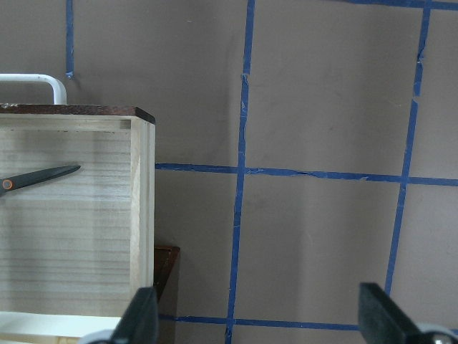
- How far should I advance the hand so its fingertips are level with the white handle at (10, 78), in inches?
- 7.2 inches
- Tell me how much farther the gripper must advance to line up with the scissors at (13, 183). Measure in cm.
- 21.3 centimetres
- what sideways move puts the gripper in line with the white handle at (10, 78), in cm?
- Left by 23.0 centimetres
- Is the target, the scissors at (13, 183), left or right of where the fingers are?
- Left
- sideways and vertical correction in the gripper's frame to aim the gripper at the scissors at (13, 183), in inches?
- Left by 10.1 inches / up by 0.9 inches
